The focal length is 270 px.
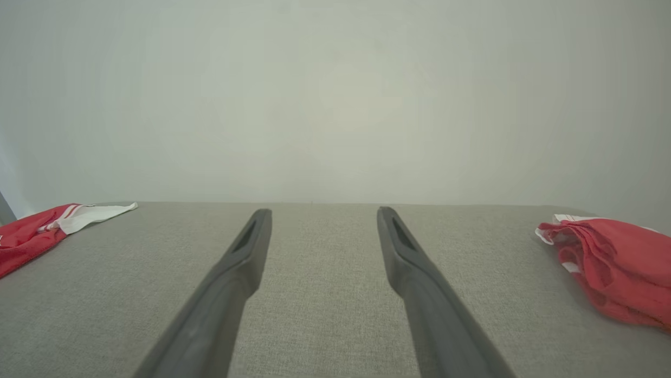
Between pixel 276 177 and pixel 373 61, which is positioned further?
pixel 276 177

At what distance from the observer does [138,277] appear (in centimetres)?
28.4

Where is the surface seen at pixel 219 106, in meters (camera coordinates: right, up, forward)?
(-0.268, 0.192, 0.604)

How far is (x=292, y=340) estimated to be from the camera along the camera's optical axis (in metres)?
0.212

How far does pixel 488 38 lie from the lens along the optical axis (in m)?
0.463

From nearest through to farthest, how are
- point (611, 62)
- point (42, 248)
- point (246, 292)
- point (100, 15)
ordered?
point (246, 292) → point (42, 248) → point (611, 62) → point (100, 15)

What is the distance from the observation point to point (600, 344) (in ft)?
0.639

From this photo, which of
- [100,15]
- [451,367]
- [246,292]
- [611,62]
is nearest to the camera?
[451,367]

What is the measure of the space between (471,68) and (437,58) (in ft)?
0.218

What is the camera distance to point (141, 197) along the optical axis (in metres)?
0.752

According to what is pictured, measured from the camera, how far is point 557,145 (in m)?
0.515

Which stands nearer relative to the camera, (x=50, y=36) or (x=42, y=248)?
(x=42, y=248)

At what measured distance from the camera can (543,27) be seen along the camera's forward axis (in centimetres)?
44.0

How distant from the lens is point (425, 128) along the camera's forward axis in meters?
0.547

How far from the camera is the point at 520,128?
51.4 centimetres

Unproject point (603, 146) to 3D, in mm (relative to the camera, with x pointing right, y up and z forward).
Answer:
(522, 84, 499)

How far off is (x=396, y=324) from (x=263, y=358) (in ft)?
0.357

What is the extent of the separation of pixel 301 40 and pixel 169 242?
0.433m

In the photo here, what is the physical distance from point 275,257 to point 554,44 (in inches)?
22.75

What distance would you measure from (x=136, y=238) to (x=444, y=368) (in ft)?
1.420

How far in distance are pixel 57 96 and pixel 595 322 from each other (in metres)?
1.137

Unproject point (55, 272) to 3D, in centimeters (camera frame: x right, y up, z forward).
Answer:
(-34.2, -10.2, 30.2)

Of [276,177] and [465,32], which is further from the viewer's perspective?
[276,177]
